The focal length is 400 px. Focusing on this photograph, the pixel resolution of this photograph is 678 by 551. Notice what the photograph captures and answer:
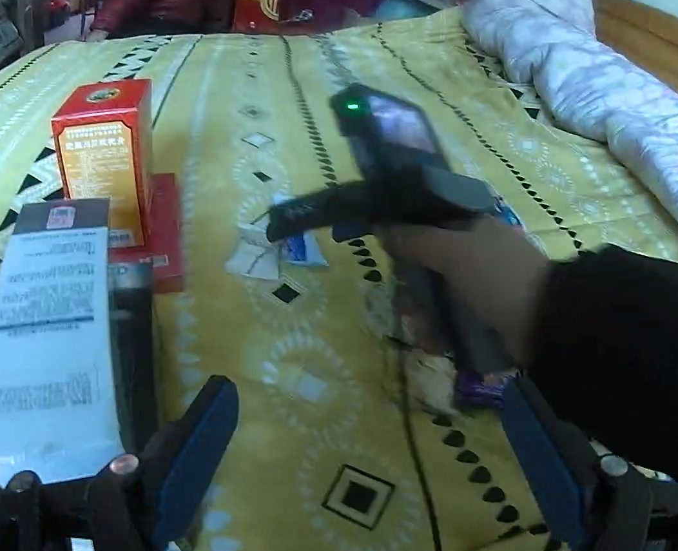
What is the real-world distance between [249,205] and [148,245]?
0.438ft

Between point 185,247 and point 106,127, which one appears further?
point 185,247

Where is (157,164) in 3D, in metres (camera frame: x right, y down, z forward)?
(-0.240, -0.147, 0.470)

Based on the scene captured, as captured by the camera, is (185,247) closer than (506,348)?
No

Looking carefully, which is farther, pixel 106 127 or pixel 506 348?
pixel 106 127

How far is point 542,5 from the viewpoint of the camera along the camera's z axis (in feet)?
2.948

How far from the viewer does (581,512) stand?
0.058 m

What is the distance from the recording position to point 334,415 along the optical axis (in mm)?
278

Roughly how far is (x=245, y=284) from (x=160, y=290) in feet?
0.261

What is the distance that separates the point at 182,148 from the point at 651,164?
801mm

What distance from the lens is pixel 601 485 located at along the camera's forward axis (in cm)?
6.1

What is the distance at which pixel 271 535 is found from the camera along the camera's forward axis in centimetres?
20.3

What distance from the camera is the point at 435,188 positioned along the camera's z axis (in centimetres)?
20.6

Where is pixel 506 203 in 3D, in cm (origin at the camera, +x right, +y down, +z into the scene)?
(25.0, -11.0, 55.4)

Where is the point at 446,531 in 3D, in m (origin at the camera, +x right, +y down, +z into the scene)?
(0.070, 0.172, 0.218)

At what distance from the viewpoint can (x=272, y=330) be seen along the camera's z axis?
0.327 m

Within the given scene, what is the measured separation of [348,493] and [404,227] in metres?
0.176

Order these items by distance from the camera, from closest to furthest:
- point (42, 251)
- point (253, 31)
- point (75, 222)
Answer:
point (42, 251), point (75, 222), point (253, 31)

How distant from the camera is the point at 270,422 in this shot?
266mm

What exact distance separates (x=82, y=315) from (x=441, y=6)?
5.421 ft

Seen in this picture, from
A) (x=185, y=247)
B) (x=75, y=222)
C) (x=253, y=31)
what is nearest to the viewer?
(x=75, y=222)

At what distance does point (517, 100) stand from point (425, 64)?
0.314 m

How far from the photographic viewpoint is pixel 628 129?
2.004ft
